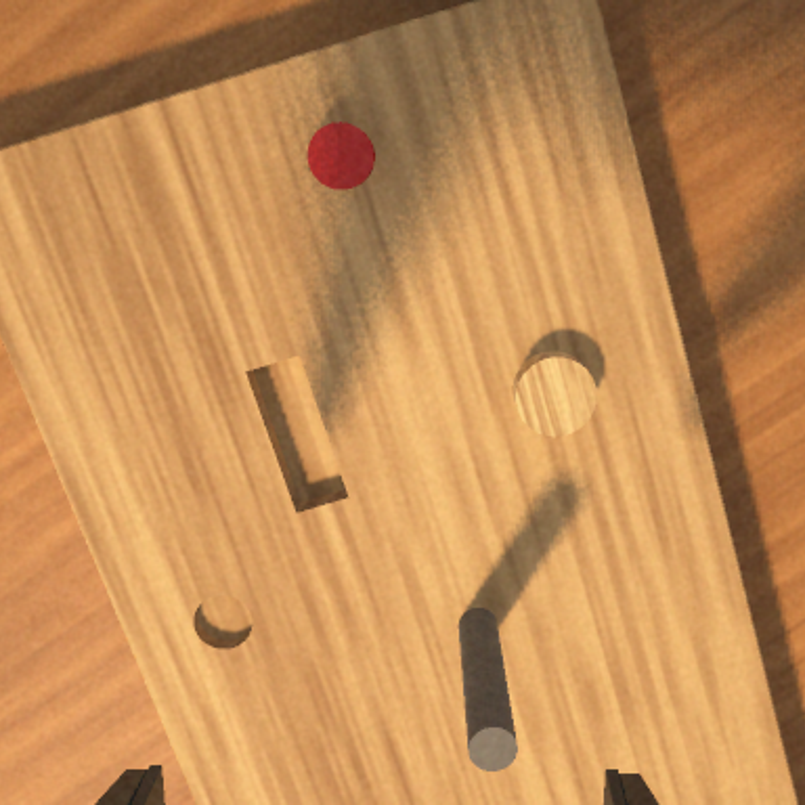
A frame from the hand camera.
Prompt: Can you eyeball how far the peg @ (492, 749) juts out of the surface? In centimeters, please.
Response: 4.8

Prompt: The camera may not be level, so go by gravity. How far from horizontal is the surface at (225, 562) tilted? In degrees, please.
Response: 0

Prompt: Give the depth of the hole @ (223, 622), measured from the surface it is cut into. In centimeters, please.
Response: 0.4

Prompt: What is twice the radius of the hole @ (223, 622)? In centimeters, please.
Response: 1.3

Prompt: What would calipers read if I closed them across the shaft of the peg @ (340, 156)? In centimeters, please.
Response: 1.3

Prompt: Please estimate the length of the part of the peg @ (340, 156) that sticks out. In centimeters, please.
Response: 0.6

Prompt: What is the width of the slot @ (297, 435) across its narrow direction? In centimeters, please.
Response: 1.2

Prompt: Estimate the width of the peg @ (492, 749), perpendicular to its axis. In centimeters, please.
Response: 0.9

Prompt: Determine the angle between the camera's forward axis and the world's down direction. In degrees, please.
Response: 13

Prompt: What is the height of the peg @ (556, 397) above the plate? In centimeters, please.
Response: 0.7

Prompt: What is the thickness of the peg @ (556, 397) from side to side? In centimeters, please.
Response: 1.6

